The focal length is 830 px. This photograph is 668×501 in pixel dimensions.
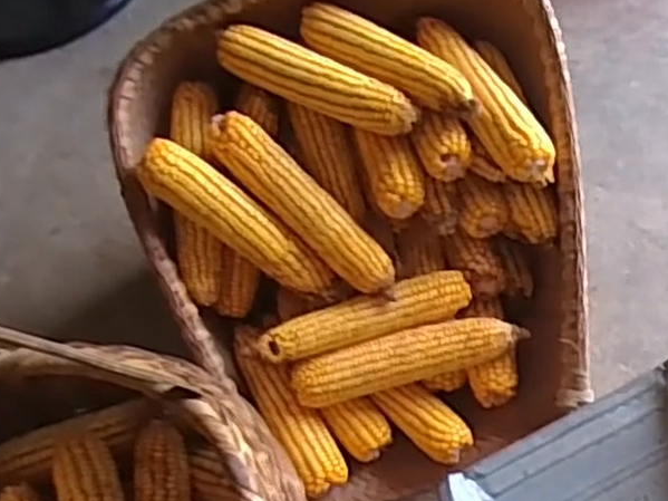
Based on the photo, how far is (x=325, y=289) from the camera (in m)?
0.821

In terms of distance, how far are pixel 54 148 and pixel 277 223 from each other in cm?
54.9

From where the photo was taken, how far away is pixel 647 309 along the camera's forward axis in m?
0.899

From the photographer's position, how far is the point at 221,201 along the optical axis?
794 millimetres

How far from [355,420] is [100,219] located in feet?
1.598

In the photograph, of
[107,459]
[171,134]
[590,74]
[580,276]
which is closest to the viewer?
[107,459]

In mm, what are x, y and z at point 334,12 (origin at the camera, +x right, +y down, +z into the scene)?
(1, -235, 836)

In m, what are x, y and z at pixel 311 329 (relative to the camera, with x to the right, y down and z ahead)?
(-0.021, 0.077, 0.809)

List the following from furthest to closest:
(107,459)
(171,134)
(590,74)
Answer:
(590,74)
(171,134)
(107,459)

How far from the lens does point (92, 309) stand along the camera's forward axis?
108.2 cm

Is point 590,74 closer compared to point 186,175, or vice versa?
point 186,175

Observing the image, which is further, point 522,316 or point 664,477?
point 522,316

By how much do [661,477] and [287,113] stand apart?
0.509 meters

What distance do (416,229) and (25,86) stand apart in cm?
68.4

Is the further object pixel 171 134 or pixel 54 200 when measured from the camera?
pixel 54 200

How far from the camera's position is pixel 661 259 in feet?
3.046

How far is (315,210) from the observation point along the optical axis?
31.52 inches

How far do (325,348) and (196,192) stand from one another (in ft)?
0.631

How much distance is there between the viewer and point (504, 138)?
0.759 m

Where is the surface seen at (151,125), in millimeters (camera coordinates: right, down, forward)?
(-183, -125, 864)

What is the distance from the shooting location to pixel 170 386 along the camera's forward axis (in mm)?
613

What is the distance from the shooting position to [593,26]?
3.784 feet

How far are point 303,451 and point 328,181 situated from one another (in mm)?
270
